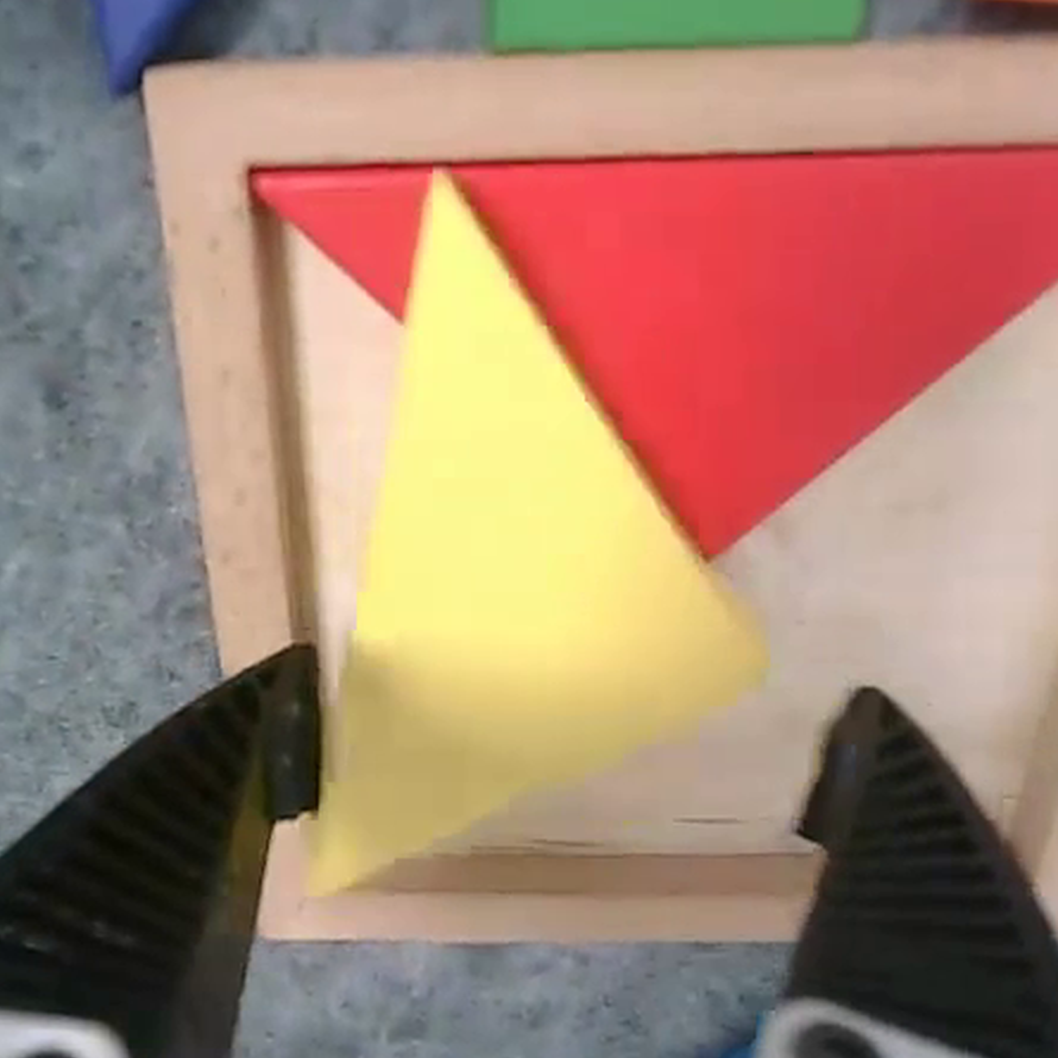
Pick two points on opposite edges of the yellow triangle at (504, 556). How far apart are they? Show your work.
True span ~ 4.5 cm
Edges: (369, 530), (738, 601)
Span in pixels = sqrt((738 - 369)**2 + (601 - 530)**2) = 376 px
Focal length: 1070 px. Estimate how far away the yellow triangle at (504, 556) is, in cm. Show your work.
Distance from the camera = focal length * true span / span in pixels = 1070 * 4.5 / 376 = 12.8 cm
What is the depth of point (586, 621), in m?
0.129
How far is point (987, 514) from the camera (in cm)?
13.4
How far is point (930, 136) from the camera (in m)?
0.108
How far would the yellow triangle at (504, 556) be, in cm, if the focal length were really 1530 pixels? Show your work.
Distance from the camera = focal length * true span / span in pixels = 1530 * 4.5 / 376 = 18.3 cm
